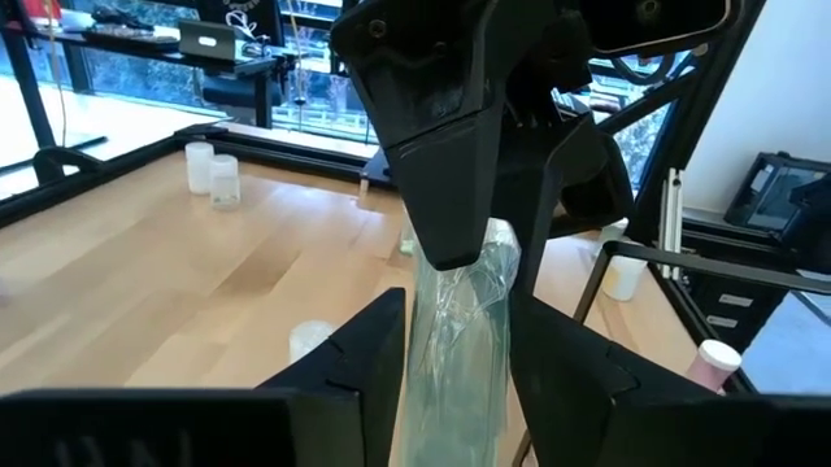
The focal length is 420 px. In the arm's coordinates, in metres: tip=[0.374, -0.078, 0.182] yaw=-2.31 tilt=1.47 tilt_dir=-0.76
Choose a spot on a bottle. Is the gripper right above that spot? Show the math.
Bottle: at (453, 323)
Spot straight below the gripper: (458, 311)
Gap right in the image ~ -0.003 m
Gap up in the image ~ -0.011 m
Image right, in the arm's axes = (cos(yaw), sin(yaw)) = (cos(-2.31), sin(-2.31)) = (-0.674, -0.739)
Image up, in the arm's axes = (-sin(yaw), cos(yaw)) = (0.739, -0.674)
Move = gap right * image right + gap up * image up = -0.003 * (-0.674, -0.739) + (-0.011) * (0.739, -0.674) = (-0.006, 0.010) m
New position = tip + move = (0.374, -0.078) + (-0.006, 0.010) = (0.368, -0.068) m
Distance to move = sqrt((-0.006)**2 + 0.010**2) = 0.012 m
Lined up (within 0.02 m)? 0.012 < 0.02, so yes
